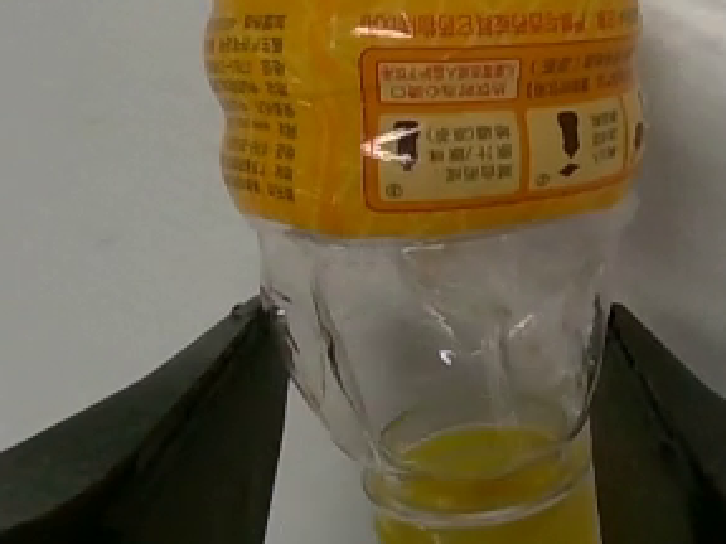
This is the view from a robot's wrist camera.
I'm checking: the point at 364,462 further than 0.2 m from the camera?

Nope.

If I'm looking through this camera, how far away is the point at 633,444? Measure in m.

About 0.099 m from the camera.

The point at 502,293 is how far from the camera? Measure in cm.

It's 12.2 cm away.

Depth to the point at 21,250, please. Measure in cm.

Its depth is about 21.3 cm.

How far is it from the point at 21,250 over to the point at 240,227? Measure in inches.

Straight line: 2.0 in.

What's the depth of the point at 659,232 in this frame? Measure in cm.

I'd say 16.8 cm.

